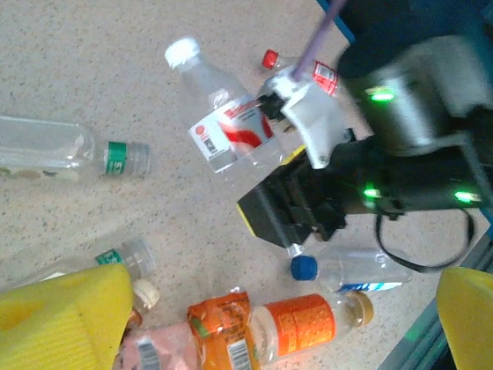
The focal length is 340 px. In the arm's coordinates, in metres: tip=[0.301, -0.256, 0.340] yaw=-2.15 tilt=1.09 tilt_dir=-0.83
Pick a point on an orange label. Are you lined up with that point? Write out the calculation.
Orange label: pixel (305, 321)
Where the gripper would land, going straight down: (153, 341)
Gap right in the picture ≈ 0.151 m
Gap up in the picture ≈ 0.026 m
Picture right, in the arm's axes = (cos(yaw), sin(yaw)) = (cos(-2.15), sin(-2.15)) = (-0.547, -0.837)
Picture up, in the arm's axes = (-sin(yaw), cos(yaw)) = (0.837, -0.547)
Move = gap right × picture right + gap up × picture up = 0.151 × (-0.547, -0.837) + 0.026 × (0.837, -0.547) = (-0.061, -0.141) m
Goal = tip + move = (0.301, -0.256) + (-0.061, -0.141) = (0.240, -0.397) m
Length of the move = √((-0.061)² + (-0.141)²) = 0.154 m
Lined up (within 0.02 m)? 0.154 ≥ 0.02, so no
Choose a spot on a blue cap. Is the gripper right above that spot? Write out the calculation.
Blue cap: pixel (305, 264)
Where the gripper would land, going straight down: (153, 341)
Gap right in the picture ≈ 0.165 m
Gap up in the picture ≈ 0.093 m
Picture right, in the arm's axes = (cos(yaw), sin(yaw)) = (cos(-2.15), sin(-2.15)) = (-0.547, -0.837)
Picture up, in the arm's axes = (-sin(yaw), cos(yaw)) = (0.837, -0.547)
Move = gap right × picture right + gap up × picture up = 0.165 × (-0.547, -0.837) + 0.093 × (0.837, -0.547) = (-0.012, -0.189) m
Goal = tip + move = (0.301, -0.256) + (-0.012, -0.189) = (0.289, -0.445) m
Length of the move = √((-0.012)² + (-0.189)²) = 0.189 m
Lined up (within 0.02 m)? 0.189 ≥ 0.02, so no
